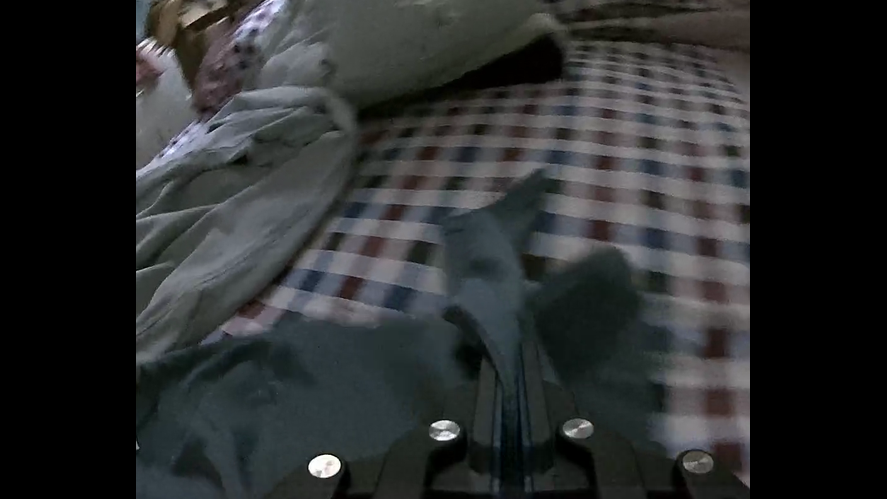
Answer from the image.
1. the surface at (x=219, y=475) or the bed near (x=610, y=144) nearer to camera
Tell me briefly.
The closer one is the surface at (x=219, y=475).
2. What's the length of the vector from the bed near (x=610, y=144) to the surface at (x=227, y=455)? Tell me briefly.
Roughly 458mm in a straight line.
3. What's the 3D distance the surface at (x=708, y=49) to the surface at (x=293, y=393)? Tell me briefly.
They're about 800mm apart.
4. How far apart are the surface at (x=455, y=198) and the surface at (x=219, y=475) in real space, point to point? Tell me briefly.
The distance is about 320mm.
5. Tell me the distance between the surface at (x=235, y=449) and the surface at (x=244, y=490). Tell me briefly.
My estimate is 32mm.
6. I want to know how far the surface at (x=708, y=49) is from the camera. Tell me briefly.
519mm, roughly.
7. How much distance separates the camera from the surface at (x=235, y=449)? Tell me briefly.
225mm or so.
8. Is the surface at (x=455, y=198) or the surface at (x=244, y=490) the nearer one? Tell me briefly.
Should be the surface at (x=244, y=490).
